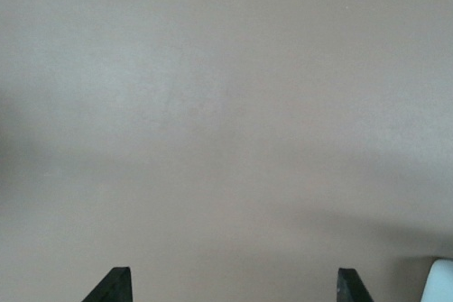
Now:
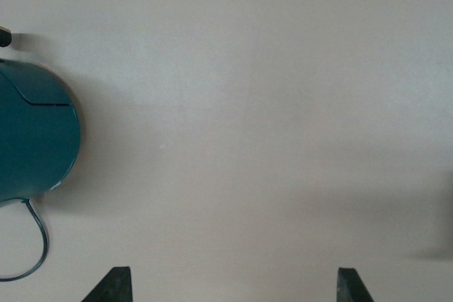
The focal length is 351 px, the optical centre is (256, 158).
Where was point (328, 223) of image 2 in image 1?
[237, 295]
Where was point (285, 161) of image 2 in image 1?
[194, 214]
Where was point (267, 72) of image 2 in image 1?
[186, 105]
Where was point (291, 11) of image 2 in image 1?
[224, 36]
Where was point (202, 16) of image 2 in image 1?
[117, 25]
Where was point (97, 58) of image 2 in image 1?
out of view
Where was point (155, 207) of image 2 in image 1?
[30, 245]
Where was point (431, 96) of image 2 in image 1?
[379, 163]
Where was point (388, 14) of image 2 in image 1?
[341, 59]
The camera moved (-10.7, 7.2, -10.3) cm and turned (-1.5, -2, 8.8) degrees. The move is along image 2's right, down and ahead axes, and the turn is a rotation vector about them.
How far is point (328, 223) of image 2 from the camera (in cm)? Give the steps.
Match in image 1: (237, 295)
Lens distortion: small
With the camera's turn undone = (237, 295) rotated by (1.5, 2, -8.8) degrees = (270, 285)
Shift in y = 285 - 223 = 62 px
Pixels from centre = 285 - 158 = 127 px
Depth = (focal length · move down - pixels from centre · move ahead) / shift = (351 · 7.2 - 127 · (-10.3)) / 62 = (2527.2 - (-1308.1)) / 62 = 3835.3 / 62 = 61.9 cm
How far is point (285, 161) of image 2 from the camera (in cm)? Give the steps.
Match in image 1: (194, 214)
Lens distortion: small
With the camera's turn undone = (194, 214) rotated by (1.5, 2, -8.8) degrees = (215, 212)
Shift in x = 215 - 285 = -70 px
Pixels from centre = 215 - 256 = -41 px
Depth = (focal length · move right - pixels from centre · move ahead) / shift = (351 · (-10.7) - (-41) · (-10.3)) / (-70) = (-3755.7 - 422.3) / (-70) = -4178 / (-70) = 59.7 cm
